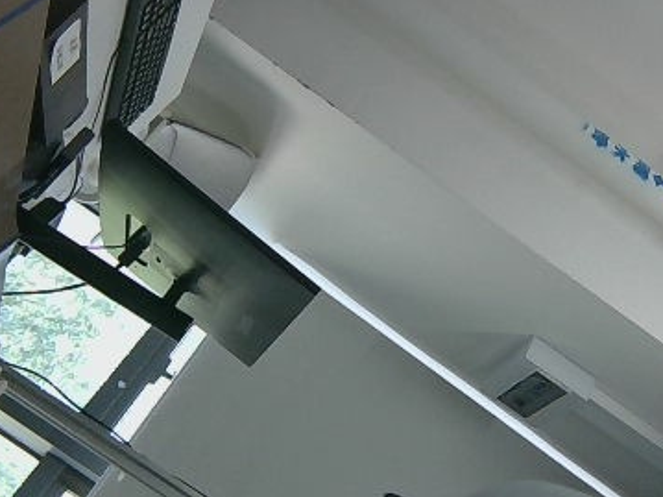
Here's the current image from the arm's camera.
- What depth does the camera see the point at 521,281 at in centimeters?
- 251 cm.
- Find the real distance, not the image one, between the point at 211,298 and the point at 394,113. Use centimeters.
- 135 cm.
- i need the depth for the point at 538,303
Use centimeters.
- 255 cm.
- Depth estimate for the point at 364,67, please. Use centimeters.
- 248 cm.
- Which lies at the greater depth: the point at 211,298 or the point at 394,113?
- The point at 394,113.
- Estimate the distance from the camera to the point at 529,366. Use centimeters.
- 261 cm.
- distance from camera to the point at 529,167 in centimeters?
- 253 cm.
